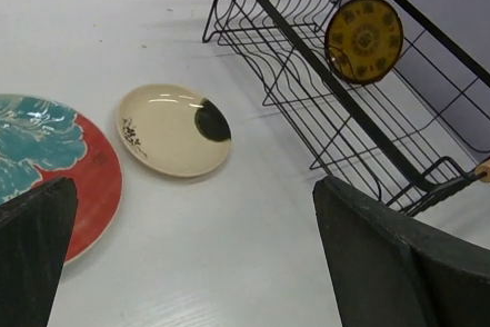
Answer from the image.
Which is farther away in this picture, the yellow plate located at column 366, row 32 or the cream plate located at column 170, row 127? yellow plate
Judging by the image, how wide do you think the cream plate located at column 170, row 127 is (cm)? 14.8
